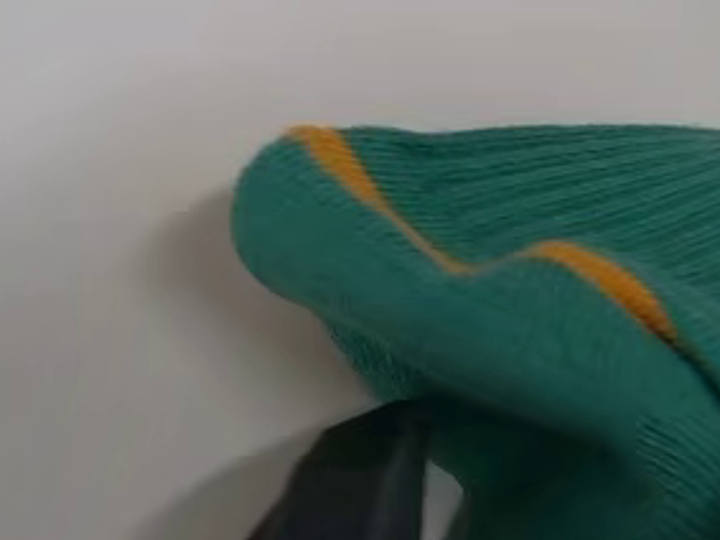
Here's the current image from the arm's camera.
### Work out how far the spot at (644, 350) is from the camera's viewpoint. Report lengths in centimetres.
around 8.6 centimetres

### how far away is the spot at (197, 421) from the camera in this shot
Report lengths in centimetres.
around 11.7 centimetres

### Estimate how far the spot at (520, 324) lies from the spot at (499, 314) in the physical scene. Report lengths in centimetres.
around 0.2 centimetres

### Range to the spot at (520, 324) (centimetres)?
around 8.5 centimetres

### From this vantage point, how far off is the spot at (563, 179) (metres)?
around 0.117 metres

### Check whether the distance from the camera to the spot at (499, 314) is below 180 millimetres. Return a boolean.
true

